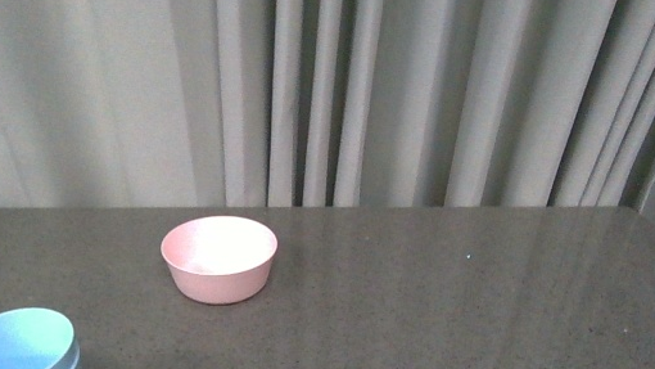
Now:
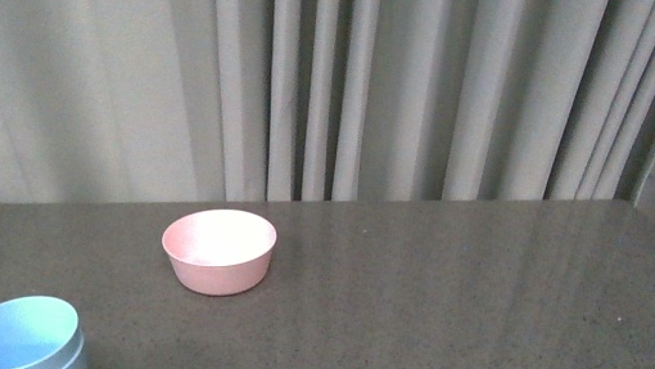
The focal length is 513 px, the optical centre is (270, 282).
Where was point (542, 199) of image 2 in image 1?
[546, 206]
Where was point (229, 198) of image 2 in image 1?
[229, 203]
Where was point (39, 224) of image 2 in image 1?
[36, 229]
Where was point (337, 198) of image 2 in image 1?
[338, 204]
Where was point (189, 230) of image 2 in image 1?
[188, 238]
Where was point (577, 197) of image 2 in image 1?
[582, 203]
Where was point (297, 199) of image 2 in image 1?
[298, 205]
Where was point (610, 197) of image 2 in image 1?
[615, 204]
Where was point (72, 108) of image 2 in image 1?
[71, 112]
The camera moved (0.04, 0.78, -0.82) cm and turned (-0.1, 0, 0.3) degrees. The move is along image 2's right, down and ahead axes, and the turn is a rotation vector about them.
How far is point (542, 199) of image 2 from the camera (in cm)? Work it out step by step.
Match in image 1: (546, 206)
Lens distortion: small
Corrected for the turn = (546, 206) rotated by (0.1, 0, -0.3) degrees = (546, 204)
Disparity in y = 204 - 199 = 5 px, too small to triangulate
Depth by eye ≈ 72.4 cm
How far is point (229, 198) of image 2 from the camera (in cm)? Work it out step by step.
Match in image 1: (229, 203)
Lens distortion: small
Corrected for the turn = (229, 203) rotated by (0.1, 0, -0.3) degrees = (229, 202)
Disparity in y = 202 - 198 = 4 px, too small to triangulate
Depth by eye ≈ 72.8 cm
